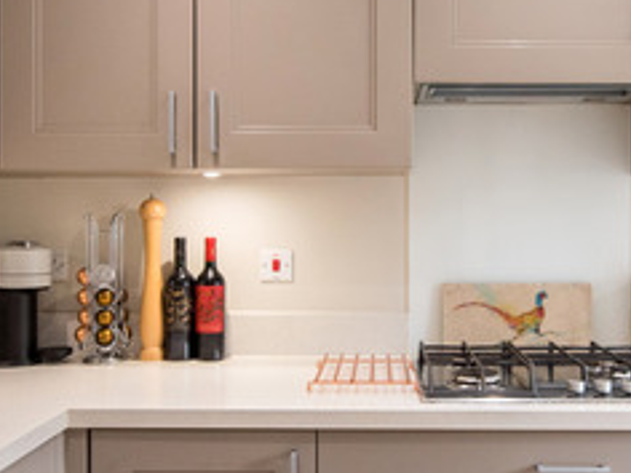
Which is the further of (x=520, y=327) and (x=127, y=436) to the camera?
(x=520, y=327)

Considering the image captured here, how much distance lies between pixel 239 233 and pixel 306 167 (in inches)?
16.1

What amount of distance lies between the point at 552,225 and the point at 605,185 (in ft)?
0.62

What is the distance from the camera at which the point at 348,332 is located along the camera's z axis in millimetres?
2519

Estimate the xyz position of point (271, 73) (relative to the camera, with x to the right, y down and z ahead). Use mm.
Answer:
(-104, -401, 2161)

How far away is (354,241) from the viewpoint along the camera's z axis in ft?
8.28

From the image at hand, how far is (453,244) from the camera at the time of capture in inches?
99.5

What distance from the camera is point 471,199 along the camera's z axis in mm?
2515

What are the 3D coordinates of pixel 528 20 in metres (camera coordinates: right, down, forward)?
(0.52, -0.53, 2.12)

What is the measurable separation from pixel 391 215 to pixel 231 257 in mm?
464

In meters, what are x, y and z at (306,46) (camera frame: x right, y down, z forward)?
(-0.02, -0.47, 2.16)

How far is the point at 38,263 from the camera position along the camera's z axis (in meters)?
2.42

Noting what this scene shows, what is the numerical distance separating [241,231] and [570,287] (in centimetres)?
93

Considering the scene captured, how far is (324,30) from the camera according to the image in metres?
2.15

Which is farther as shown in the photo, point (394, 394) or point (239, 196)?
point (239, 196)

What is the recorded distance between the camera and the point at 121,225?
8.28 ft

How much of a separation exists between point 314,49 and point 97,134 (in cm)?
57

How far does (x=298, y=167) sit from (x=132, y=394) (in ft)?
2.14

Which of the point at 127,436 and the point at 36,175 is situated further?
the point at 36,175

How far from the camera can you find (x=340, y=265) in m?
2.52

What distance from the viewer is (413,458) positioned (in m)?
1.89
